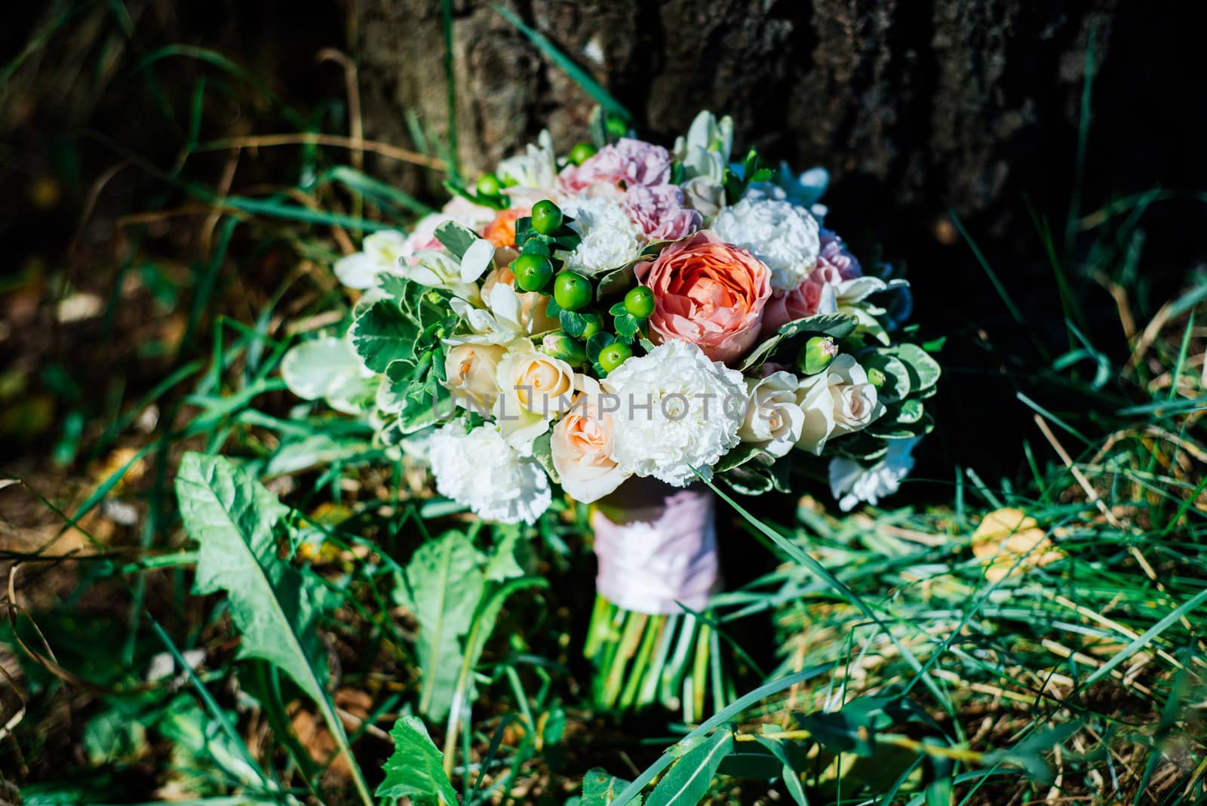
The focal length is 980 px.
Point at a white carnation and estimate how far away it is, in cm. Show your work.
Pixel: (675, 413)
Edges: (634, 473), (710, 361)
Span in pixels = √((710 − 634)² + (473 − 361)²) = 135 px
Actual span ≈ 5.5 cm
Distance from the camera = focal length × actual span / span in pixels = 980 × 5.5 / 135 = 39.9 cm
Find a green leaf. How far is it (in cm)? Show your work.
Pixel: (251, 568)
Edges: (191, 453), (319, 701)
Span in pixels = √((319 − 191)² + (701 − 453)²) = 279 px
Actual span ≈ 14.4 cm
Distance from the camera = focal length × actual span / span in pixels = 980 × 14.4 / 279 = 50.6 cm
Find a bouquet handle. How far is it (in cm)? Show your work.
Pixel: (657, 600)
Edges: (652, 481), (661, 703)
Span in pixels = √((661 − 652)² + (703 − 481)²) = 222 px
Actual span ≈ 11.5 cm
Distance from the camera = focal length × actual span / span in pixels = 980 × 11.5 / 222 = 50.8 cm
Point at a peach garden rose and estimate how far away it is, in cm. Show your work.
Pixel: (707, 296)
Edges: (639, 263), (758, 330)
Span in pixels = √((758 − 639)² + (330 − 263)²) = 137 px
Actual span ≈ 5.7 cm
Distance from the camera = focal length × actual span / span in pixels = 980 × 5.7 / 137 = 40.8 cm
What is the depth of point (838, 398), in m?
0.42
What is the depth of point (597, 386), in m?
0.41
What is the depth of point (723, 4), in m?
0.53
